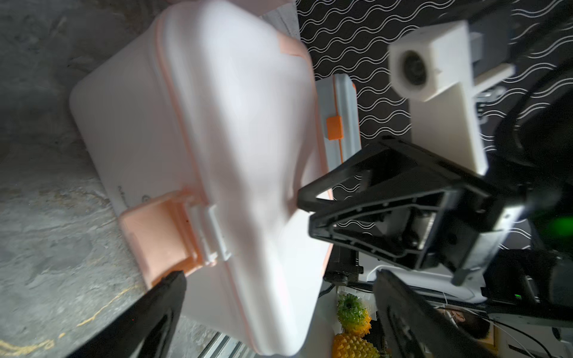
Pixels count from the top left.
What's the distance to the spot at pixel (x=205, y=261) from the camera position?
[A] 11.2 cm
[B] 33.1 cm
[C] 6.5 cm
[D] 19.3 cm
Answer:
[A]
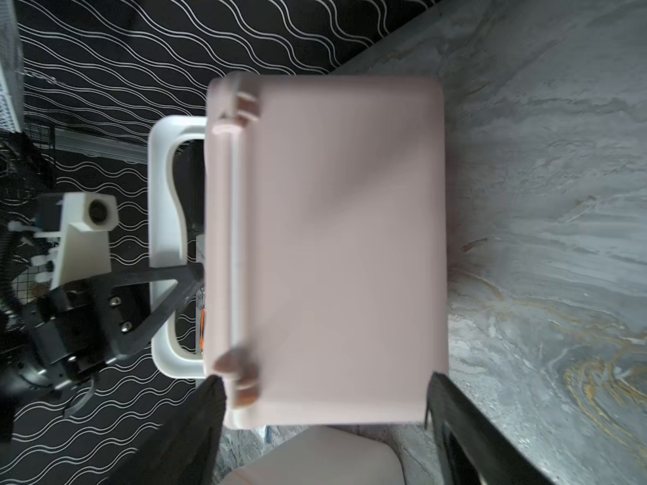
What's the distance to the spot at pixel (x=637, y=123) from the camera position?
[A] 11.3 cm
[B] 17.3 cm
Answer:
[B]
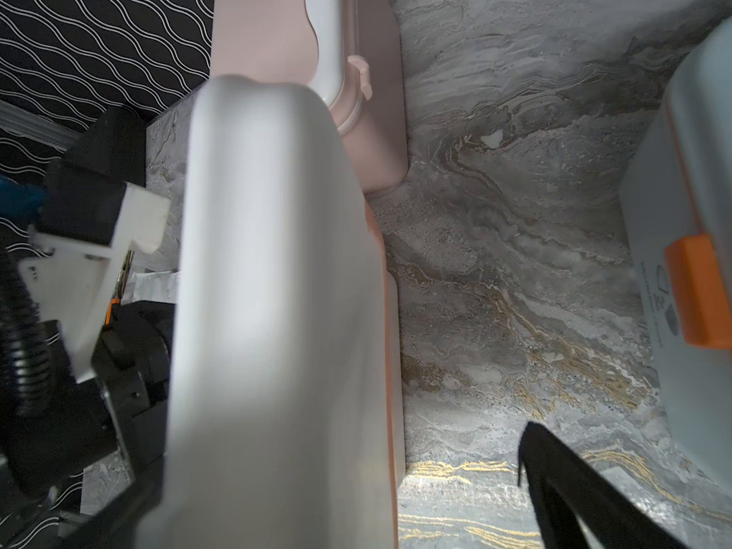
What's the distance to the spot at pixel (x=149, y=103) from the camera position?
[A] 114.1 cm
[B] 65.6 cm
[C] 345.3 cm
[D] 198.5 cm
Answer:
[B]
